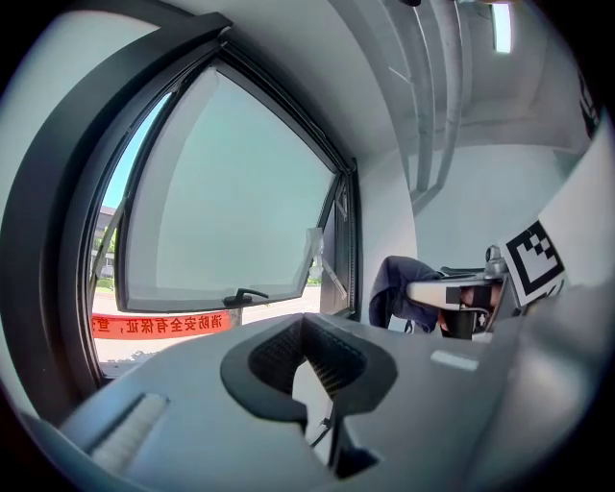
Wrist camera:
Query: Is the spot at (350, 311) set back farther from the camera than the spot at (245, 202)? (yes/no)
Result: yes
Query: Not the pixel distance, the real one: how far is the spot at (312, 130) from the spot at (252, 200) (cm)?
Result: 37.2
Query: How far does the spot at (215, 323) lie from the point of view of this shot (cm)?
Result: 336.7
Query: Please tell me the depth of the spot at (252, 200) as seen from the camera. Measure in cm.
Result: 50.7
Query: Depth estimate for the spot at (430, 273), please. Measure in cm.
Result: 15.1
Query: Depth of the spot at (200, 282) from the viewer (cm)?
Result: 42.4
Query: Give me the range from the camera to the spot at (312, 130). Measure in cm.
Result: 49.4
